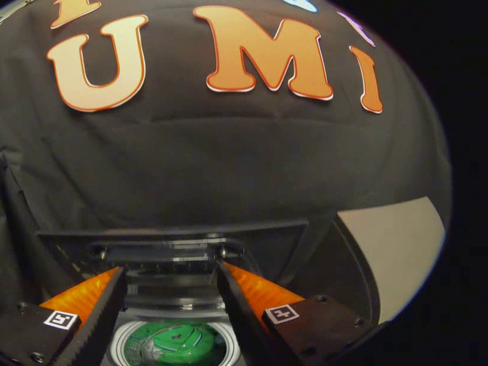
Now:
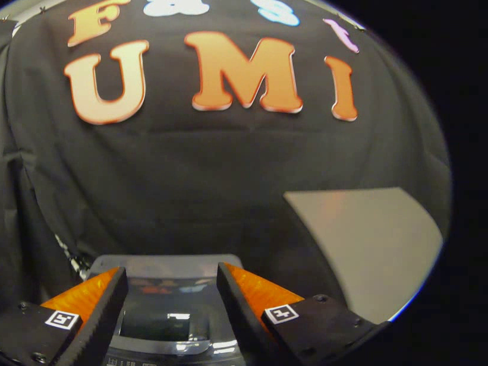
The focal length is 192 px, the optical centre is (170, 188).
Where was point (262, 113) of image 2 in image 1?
[290, 99]
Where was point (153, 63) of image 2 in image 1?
[154, 38]
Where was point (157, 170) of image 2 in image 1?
[163, 165]
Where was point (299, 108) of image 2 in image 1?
[330, 96]
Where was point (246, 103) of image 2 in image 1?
[273, 86]
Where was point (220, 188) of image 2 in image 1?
[238, 186]
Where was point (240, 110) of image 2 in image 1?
[265, 94]
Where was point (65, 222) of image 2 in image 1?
[62, 224]
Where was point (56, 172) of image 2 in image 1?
[46, 170]
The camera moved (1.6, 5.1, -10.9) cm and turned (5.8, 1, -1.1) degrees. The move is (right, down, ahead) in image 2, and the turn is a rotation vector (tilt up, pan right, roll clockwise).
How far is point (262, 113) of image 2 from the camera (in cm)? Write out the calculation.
In image 1: (290, 99)
Lens distortion: too large to triangulate
Estimated depth ≈ 50.2 cm
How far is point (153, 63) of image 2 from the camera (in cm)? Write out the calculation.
In image 1: (154, 38)
Lens distortion: too large to triangulate
Estimated depth ≈ 46.8 cm
